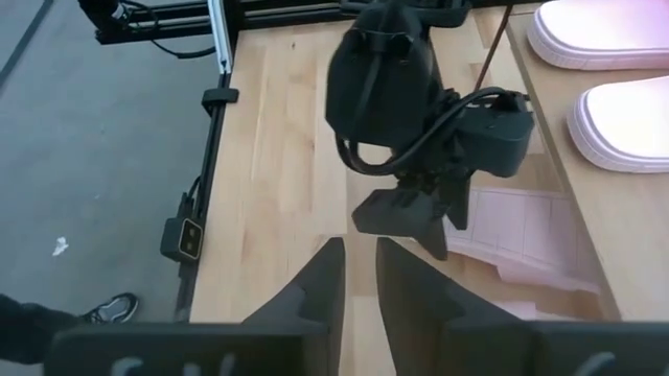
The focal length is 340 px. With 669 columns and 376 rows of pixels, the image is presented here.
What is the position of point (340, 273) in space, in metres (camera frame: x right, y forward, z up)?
(0.002, 0.078, -0.019)

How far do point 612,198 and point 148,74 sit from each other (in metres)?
2.151

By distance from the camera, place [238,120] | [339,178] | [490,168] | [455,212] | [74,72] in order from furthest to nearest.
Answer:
[74,72] > [238,120] > [339,178] > [455,212] > [490,168]

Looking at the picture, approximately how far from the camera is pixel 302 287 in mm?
70

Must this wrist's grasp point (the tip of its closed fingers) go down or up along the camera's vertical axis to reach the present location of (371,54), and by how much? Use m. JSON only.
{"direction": "up", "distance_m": 0.086}

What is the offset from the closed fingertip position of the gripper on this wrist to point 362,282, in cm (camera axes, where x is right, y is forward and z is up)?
(2.5, 29.8, -9.3)

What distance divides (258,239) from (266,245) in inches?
0.56

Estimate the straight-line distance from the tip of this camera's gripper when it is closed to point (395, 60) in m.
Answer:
0.104

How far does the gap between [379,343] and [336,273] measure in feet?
1.104

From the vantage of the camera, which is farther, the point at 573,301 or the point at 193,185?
the point at 193,185

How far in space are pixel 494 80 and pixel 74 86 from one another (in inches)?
88.82

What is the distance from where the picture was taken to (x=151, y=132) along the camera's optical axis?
1687 millimetres

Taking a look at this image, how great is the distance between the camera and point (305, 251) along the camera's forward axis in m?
0.434

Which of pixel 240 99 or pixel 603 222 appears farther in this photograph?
pixel 240 99

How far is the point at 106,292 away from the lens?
4.347 feet

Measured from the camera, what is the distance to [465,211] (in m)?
0.315

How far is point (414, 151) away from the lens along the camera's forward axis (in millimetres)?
250

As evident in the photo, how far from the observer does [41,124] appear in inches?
70.88

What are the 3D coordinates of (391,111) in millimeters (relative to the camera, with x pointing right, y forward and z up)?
(31, 180, 42)

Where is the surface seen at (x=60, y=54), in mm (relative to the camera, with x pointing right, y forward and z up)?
(-1678, 2061, 836)

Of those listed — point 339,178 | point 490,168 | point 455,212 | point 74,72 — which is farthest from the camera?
point 74,72

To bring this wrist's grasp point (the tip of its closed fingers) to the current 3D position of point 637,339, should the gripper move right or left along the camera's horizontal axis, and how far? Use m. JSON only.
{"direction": "right", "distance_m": 0.022}

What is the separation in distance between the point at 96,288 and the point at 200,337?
64.82 inches

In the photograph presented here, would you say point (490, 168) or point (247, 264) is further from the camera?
point (247, 264)

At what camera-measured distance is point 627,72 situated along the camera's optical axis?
0.312 meters

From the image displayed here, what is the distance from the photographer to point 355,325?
1.268 ft

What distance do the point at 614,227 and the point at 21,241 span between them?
2.011 m
